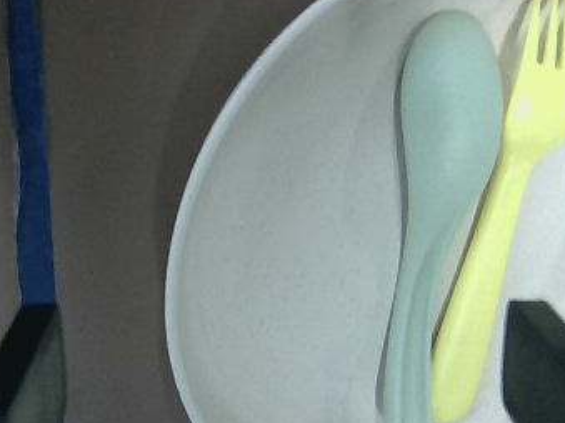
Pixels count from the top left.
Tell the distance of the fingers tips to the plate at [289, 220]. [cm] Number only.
9.5
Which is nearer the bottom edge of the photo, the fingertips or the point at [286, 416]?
the point at [286, 416]
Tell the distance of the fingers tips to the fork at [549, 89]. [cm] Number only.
13.7
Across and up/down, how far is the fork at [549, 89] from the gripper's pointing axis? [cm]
8.8 right / 3.4 up
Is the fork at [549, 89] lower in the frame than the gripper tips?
no
